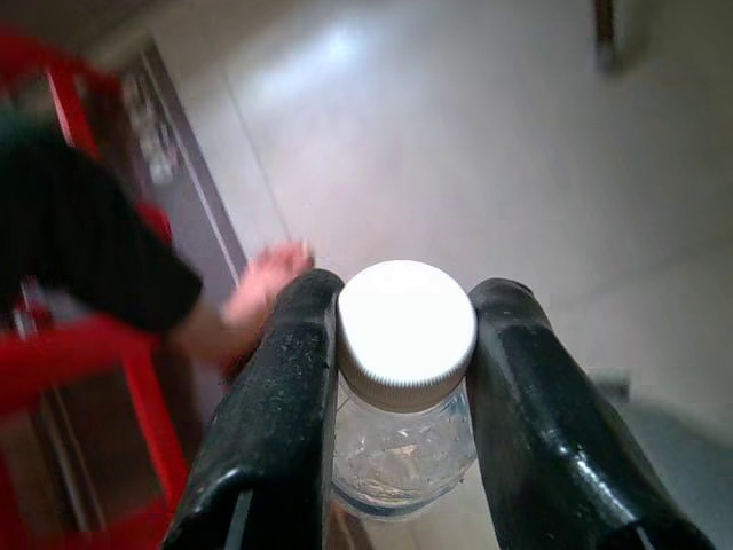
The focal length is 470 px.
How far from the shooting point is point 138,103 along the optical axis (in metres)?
0.816

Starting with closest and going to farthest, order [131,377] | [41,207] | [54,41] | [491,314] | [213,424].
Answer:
[213,424]
[491,314]
[41,207]
[131,377]
[54,41]

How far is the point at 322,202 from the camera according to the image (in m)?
0.714

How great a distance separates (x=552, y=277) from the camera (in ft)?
2.041

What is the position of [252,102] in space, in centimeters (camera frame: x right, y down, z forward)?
(-19.2, -28.0, 75.3)

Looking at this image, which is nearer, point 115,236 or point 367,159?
point 115,236

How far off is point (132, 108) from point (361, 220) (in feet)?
1.585

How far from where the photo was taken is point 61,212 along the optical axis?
0.366 metres

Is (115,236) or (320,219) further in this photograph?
(320,219)

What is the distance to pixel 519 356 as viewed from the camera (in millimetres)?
68

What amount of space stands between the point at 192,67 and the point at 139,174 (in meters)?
0.210

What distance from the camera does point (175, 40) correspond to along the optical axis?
2.645ft

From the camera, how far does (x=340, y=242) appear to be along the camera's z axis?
705 mm

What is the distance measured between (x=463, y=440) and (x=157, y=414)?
611 millimetres

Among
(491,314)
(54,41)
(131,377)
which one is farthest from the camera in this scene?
(54,41)

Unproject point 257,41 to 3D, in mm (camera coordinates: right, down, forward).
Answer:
(-187, -384, 758)

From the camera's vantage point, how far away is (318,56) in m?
0.720

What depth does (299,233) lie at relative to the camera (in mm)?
721

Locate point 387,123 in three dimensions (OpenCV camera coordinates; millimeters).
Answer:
(27, -224, 686)

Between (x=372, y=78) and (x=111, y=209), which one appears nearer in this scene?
(x=111, y=209)

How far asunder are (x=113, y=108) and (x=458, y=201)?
65.0 centimetres

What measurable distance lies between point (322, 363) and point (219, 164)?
0.764 m

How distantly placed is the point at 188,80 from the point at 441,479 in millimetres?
847
